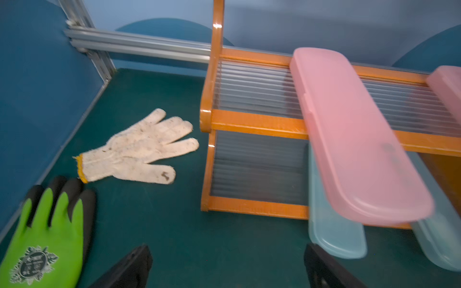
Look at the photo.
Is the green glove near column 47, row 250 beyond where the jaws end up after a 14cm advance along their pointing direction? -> no
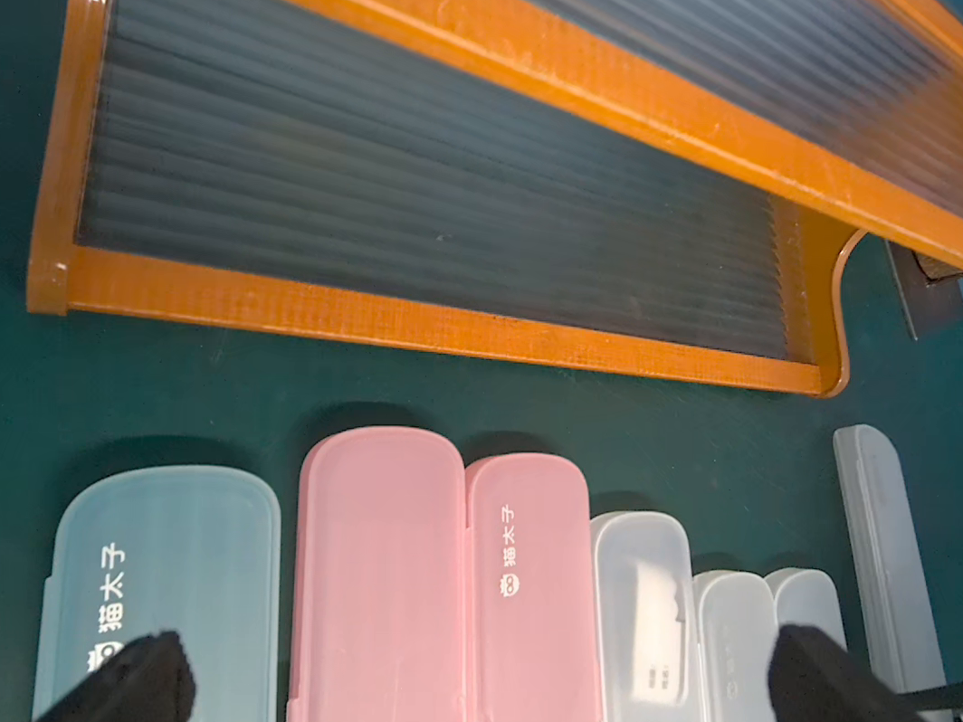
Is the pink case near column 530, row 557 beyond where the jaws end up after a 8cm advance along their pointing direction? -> yes
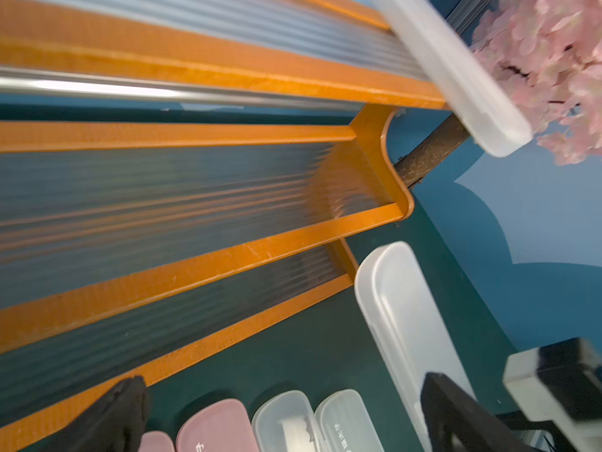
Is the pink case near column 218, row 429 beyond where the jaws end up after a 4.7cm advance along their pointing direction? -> yes
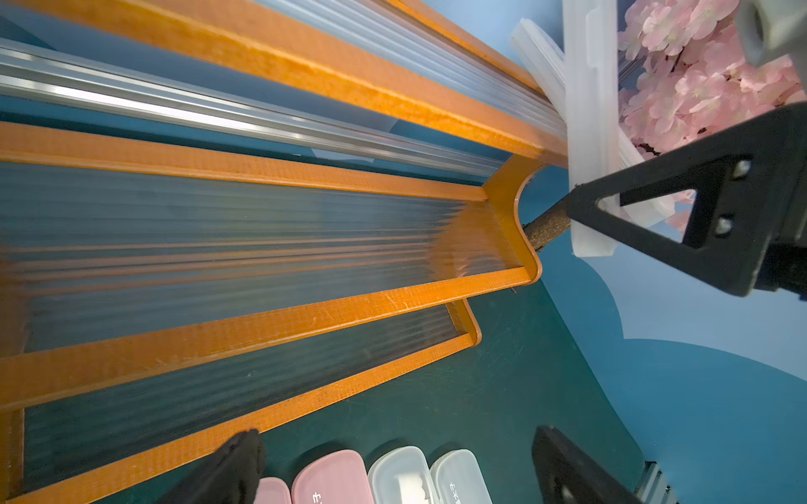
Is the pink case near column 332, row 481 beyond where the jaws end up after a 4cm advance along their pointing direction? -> yes
